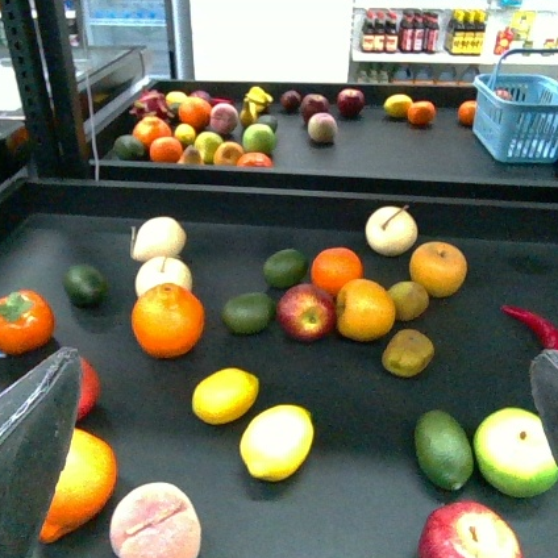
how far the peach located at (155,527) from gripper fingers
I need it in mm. Around 413 millimeters, I'd say.
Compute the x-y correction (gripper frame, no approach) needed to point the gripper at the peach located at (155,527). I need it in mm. Move 96 millimeters to the left and 354 millimeters down.
